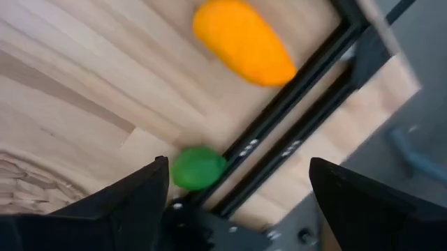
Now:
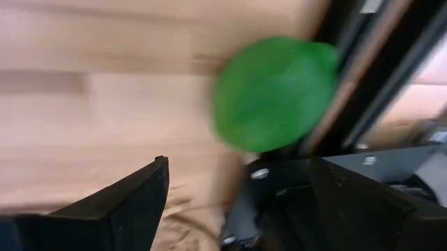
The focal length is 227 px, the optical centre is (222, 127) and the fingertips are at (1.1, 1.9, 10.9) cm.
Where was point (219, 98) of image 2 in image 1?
[179, 159]
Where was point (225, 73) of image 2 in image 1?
[184, 152]
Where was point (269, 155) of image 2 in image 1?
[187, 197]
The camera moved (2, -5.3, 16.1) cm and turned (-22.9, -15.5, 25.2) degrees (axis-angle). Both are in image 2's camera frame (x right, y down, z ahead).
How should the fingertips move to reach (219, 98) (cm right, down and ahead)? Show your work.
In image 1: (179, 159)
Lens distortion: small
With the camera's turn undone = (179, 159) rotated by (22.9, 15.5, -25.2) degrees = (237, 71)
Shift in y = 71 - 98 = -27 px
Pixels from centre = 71 - 127 = -56 px
Depth = (focal length * move down - pixels from centre * move ahead) / shift = (227 * (-5.3) - (-56) * 16.1) / (-27) = (-1203.1 - (-901.6)) / (-27) = -301.5 / (-27) = 11.2 cm
Right of the camera = (x - centre x) * depth / focal length = (219 - 222) * 11.2 / 227 = -0.1 cm
Down from the camera = (y - centre y) * depth / focal length = (98 - 127) * 11.2 / 227 = -1.4 cm
From the fingertips = (right, down, depth) - fingertips = (-0.1, -1.4, 11.2) - (1.1, 1.9, 10.9) = (-1.2, -3.3, 0.3) cm
Between the fingers? no
